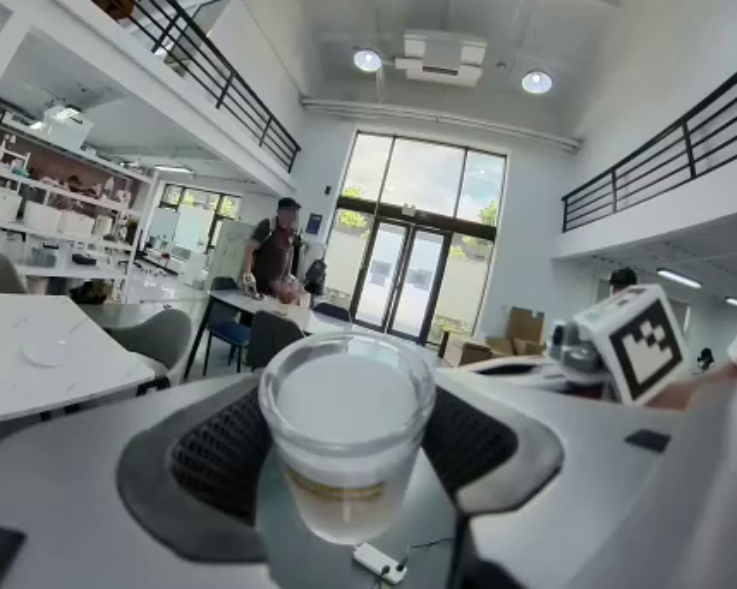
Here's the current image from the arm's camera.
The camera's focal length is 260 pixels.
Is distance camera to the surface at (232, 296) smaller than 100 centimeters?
No.
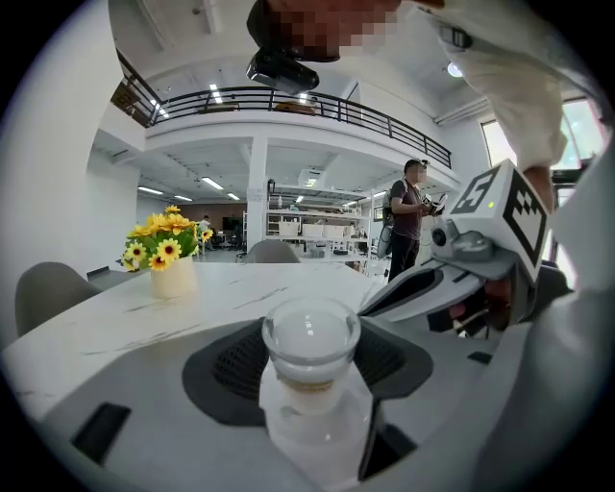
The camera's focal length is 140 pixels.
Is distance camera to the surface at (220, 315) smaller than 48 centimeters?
Yes.
